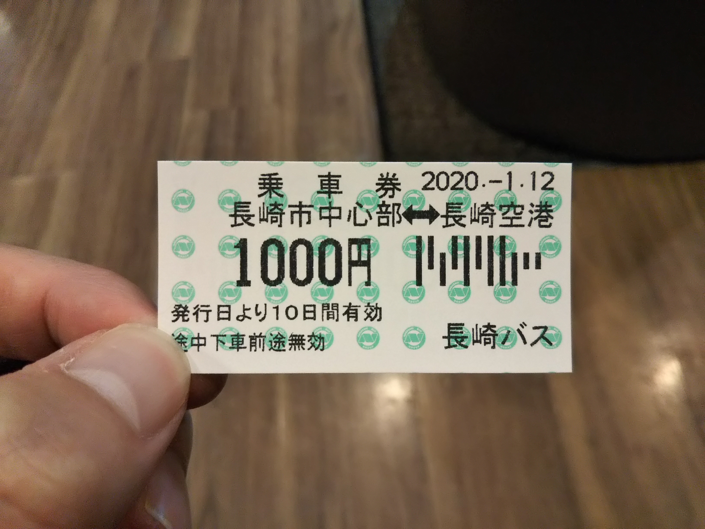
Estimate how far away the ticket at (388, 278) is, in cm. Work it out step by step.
Edges: (159, 265), (570, 265)
Physical span ≈ 5.7 cm
Span in the image = 570 - 159 = 411 px
Focal length ≈ 610 px
Depth = focal length * physical span / span in the image = 610 * 5.7 / 411 = 8.5 cm
